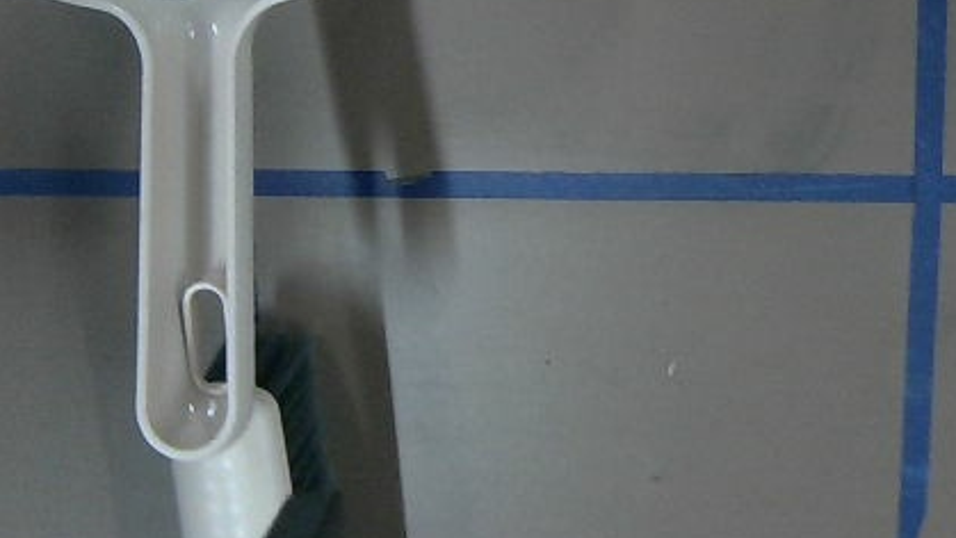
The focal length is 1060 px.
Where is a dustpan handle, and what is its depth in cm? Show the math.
Location: (195, 51)
Endpoints: (192, 12), (195, 459)
Apparent span = sqrt((195 - 192)**2 + (459 - 12)**2) = 447 px
True span ~ 12.8 cm
Depth = focal length * true span / apparent span = 1060 * 12.8 / 447 = 30.4 cm
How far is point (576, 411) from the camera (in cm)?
38.5
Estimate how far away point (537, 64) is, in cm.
36.8
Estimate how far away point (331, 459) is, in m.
0.395
